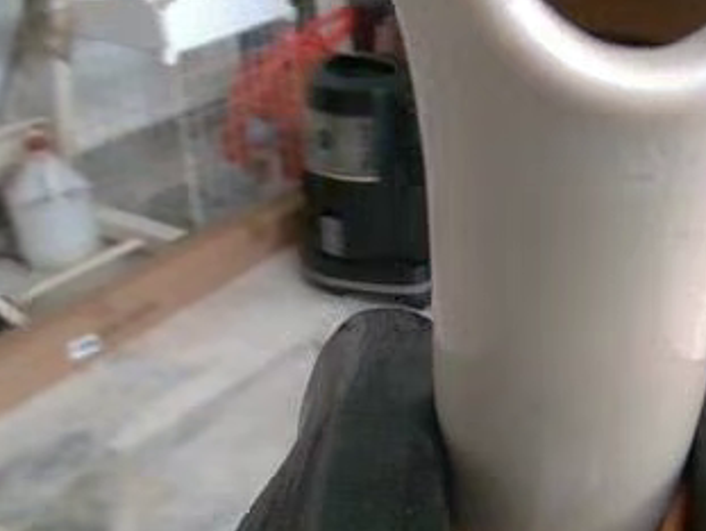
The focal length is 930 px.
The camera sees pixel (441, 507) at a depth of 6.6 cm.
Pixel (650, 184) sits 5.6 cm from the camera.
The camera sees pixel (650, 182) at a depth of 5.6 cm.
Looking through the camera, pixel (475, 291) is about 6.3 cm away.
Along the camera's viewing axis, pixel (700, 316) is 6.1 cm out.
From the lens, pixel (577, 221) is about 5.7 cm away.
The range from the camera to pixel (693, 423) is 6.8 cm.
